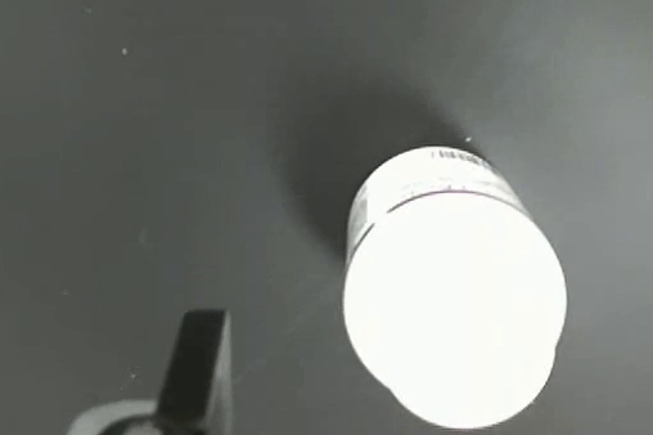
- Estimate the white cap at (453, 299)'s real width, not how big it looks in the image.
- Around 4.8 centimetres
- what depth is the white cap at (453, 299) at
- Around 20.8 centimetres
